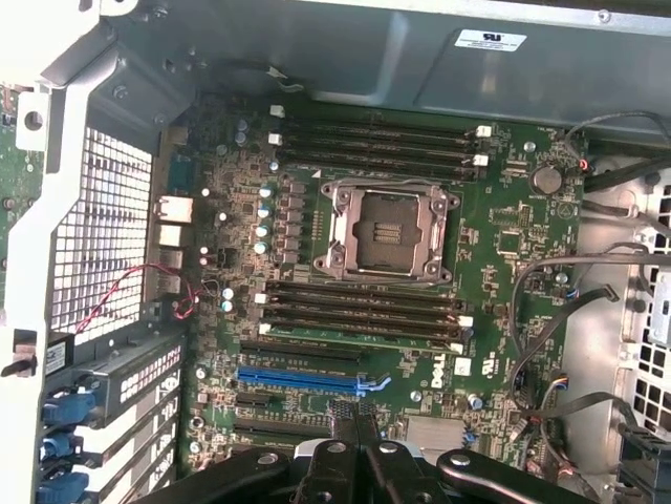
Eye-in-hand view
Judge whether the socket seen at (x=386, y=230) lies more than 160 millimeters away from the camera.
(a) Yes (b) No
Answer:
a
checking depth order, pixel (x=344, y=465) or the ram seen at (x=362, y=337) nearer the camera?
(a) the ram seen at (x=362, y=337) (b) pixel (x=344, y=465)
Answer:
b
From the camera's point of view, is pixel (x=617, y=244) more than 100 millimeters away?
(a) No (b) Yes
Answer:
b
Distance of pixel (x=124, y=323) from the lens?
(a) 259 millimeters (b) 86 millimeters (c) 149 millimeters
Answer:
a
